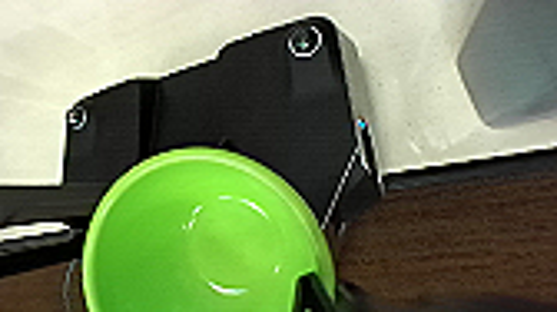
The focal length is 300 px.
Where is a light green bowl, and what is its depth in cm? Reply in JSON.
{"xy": [207, 240], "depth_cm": 17.8}
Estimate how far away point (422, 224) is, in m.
0.675
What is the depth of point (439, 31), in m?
0.694
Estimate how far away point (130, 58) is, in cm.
98.7
